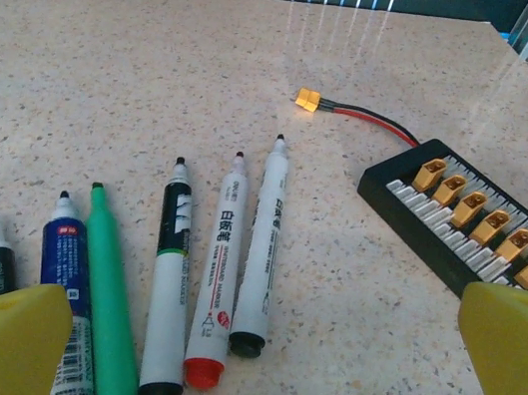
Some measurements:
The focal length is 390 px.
1. Which direction and how far sideways to align the fingertips with the marker at (162, 364)?
Just about 38 mm to the left.
2. wrist camera vertical offset from the tool axis to the marker at (162, 364)
Jog 64 mm down.
3. How far should I advance the hand so its fingertips are level with the marker at (162, 364)?
About 30 mm, forward only.
